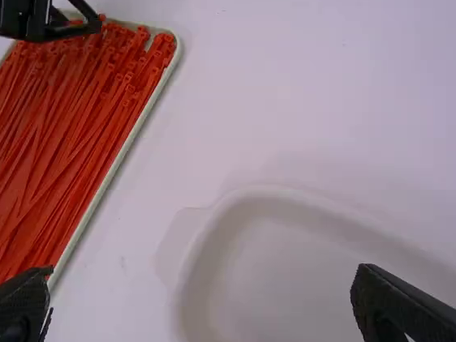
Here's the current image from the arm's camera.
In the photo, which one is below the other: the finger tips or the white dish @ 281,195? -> the finger tips
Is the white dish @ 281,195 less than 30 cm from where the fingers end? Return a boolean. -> true
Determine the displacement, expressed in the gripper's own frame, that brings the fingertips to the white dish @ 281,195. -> right by 5.7 cm, down by 4.7 cm and forward by 13.0 cm
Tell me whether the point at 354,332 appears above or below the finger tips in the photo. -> below
